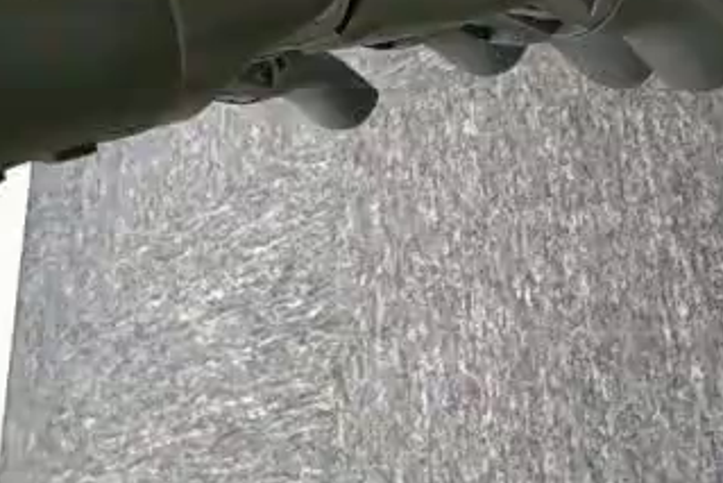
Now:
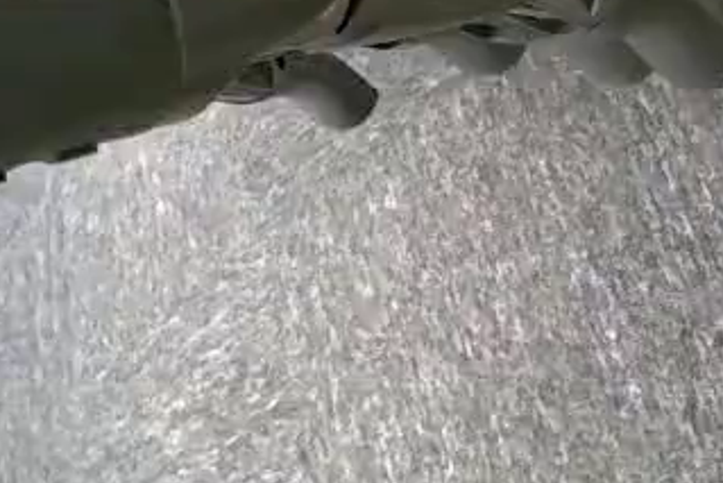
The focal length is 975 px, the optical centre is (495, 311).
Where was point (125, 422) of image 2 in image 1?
[160, 302]
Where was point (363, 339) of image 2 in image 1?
[417, 264]
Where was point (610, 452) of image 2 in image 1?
[660, 432]
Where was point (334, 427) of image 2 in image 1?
[374, 348]
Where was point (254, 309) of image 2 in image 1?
[310, 212]
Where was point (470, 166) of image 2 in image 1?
[561, 105]
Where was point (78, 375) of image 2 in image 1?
[118, 245]
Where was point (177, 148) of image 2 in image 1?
hidden
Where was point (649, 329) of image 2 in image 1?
out of view
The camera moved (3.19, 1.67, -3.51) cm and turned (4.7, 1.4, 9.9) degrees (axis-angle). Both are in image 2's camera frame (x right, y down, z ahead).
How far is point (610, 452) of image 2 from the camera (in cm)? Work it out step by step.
Same point in image 1: (660, 432)
Lens distortion: small
Without the rotation = (660, 432) rotated by (-4.7, -1.4, -9.9) degrees = (663, 485)
Parallax in x = 663 − 610 = 53 px
Pixels from centre = 663 − 495 = 168 px
Depth = (focal length × move right − pixels from centre × move ahead) / parallax = (975 × 3.19 − 168 × (-3.51)) / 53 = (3110.25 − (-589.68)) / 53 = 3699.93 / 53 = 69.8 cm
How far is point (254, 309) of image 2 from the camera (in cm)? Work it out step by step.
Same point in image 1: (310, 212)
Lens distortion: small
Without the rotation = (310, 212) rotated by (-4.7, -1.4, -9.9) degrees = (279, 327)
Parallax in x = 279 − 254 = 25 px
Pixels from centre = 279 − 495 = -216 px
Depth = (focal length × move right − pixels from centre × move ahead) / parallax = (975 × 3.19 − (-216) × (-3.51)) / 25 = (3110.25 − 758.16) / 25 = 2352.09 / 25 = 94.1 cm
